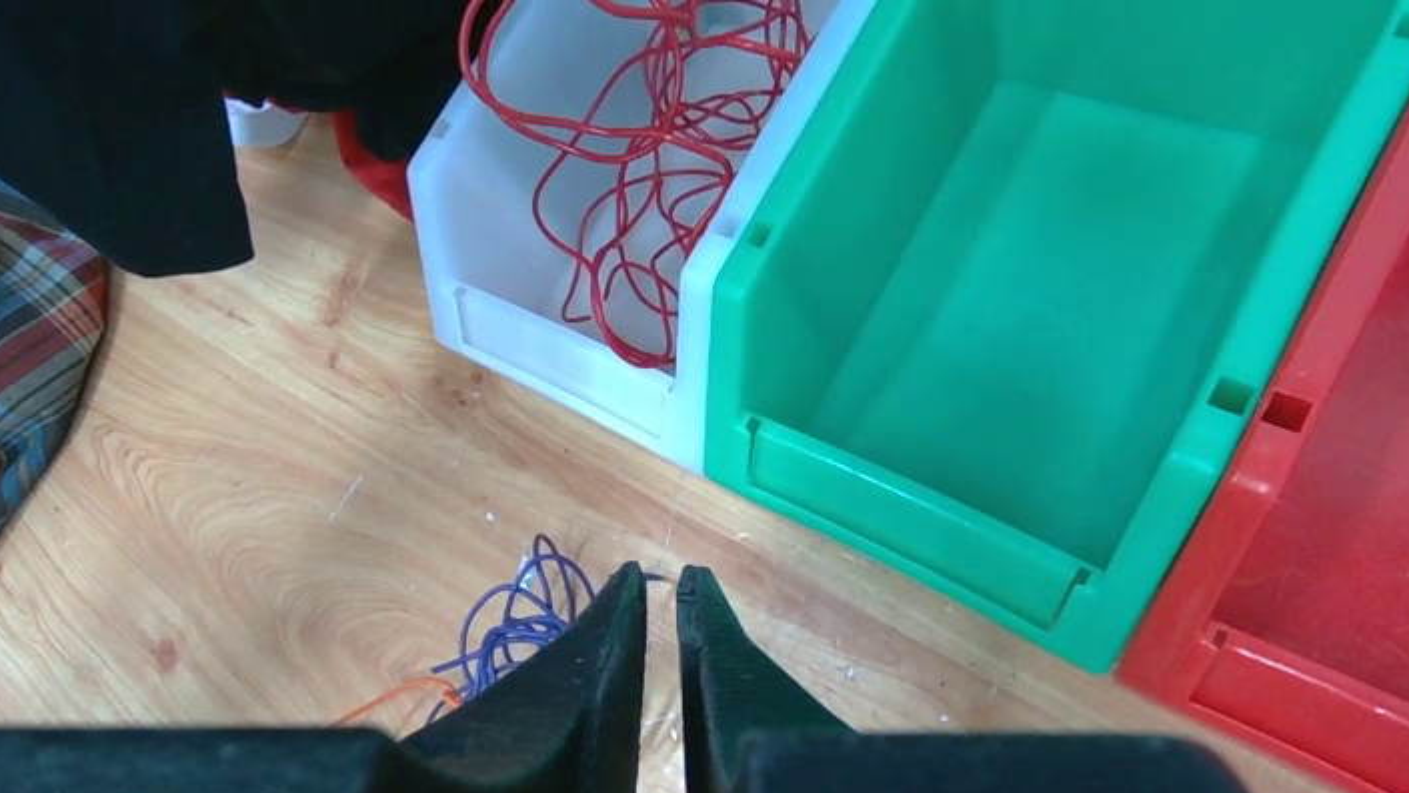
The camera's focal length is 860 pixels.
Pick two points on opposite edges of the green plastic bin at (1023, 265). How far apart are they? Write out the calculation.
Physical size ≈ 12.1 cm
Edges: (819, 106), (1283, 342)
Size in pixels = √((1283 - 819)² + (342 - 106)²) = 521 px
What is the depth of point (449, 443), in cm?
33.5
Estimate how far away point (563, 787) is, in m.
0.065
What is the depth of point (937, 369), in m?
0.271
